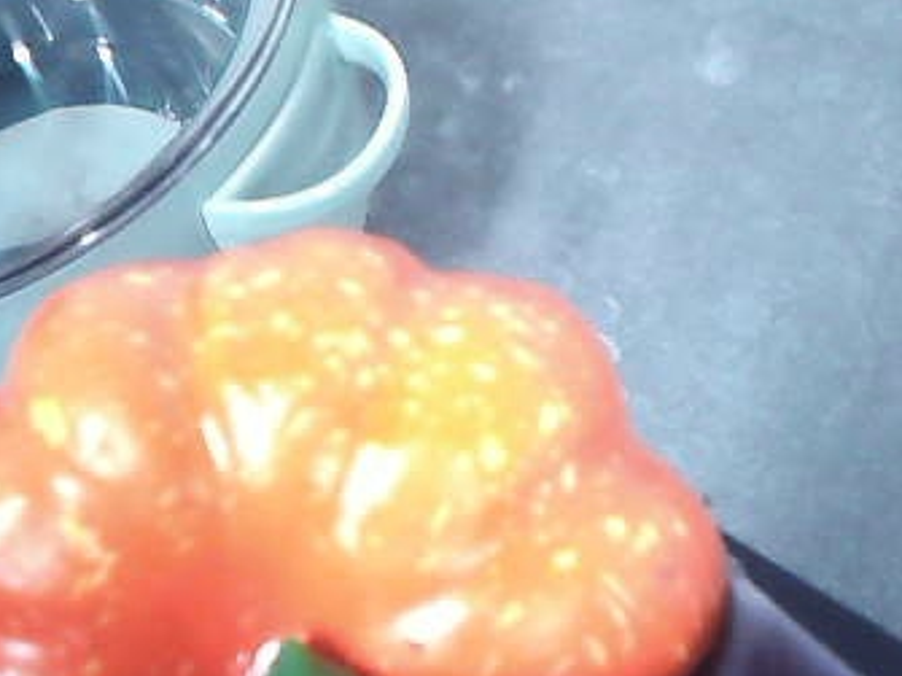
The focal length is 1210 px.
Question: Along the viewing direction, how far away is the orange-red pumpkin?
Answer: 0.094 m

